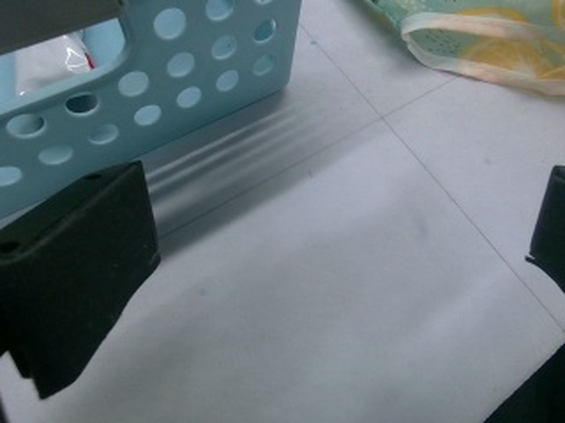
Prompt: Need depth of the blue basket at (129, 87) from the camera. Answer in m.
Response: around 0.118 meters

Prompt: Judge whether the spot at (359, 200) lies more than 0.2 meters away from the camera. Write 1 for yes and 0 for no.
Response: 0

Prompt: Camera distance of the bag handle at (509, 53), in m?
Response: around 0.175 meters

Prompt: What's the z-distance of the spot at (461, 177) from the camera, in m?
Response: around 0.150 meters

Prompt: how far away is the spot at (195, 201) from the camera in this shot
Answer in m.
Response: around 0.143 meters

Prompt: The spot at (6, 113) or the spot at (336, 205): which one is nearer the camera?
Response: the spot at (6, 113)

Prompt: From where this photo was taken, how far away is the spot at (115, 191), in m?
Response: around 0.076 meters

